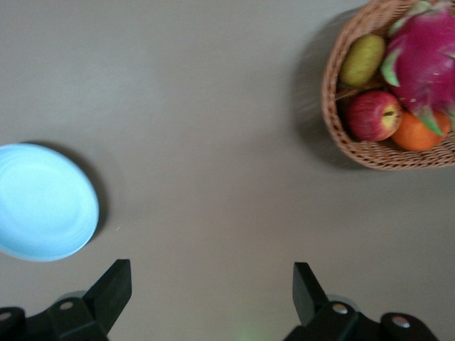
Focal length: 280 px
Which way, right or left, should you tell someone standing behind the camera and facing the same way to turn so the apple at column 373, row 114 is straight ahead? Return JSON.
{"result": "right"}
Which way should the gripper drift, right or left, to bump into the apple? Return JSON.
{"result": "right"}
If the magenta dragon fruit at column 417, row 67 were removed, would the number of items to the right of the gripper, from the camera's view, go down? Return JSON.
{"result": "yes"}
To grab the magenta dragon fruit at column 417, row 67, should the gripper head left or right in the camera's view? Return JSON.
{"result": "right"}
